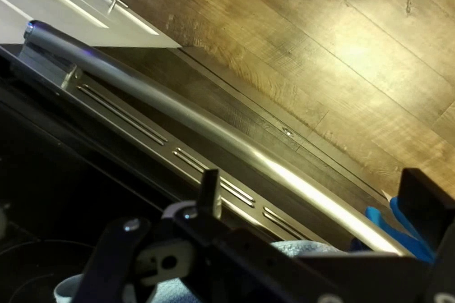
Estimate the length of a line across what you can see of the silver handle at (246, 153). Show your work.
Physical size: about 47.8 cm
Edges: (28, 24), (406, 249)
Size in pixels = sqrt((406 - 28)^2 + (249 - 24)^2) = 440 px
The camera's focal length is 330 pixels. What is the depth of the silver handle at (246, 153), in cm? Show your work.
Depth = focal length * physical size / size in pixels = 330 * 47.8 / 440 = 35.8 cm
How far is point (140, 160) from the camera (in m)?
0.34
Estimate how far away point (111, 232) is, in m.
0.11
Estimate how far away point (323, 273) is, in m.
0.09
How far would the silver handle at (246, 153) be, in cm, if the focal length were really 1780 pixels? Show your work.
Depth = focal length * physical size / size in pixels = 1780 * 47.8 / 440 = 193.4 cm
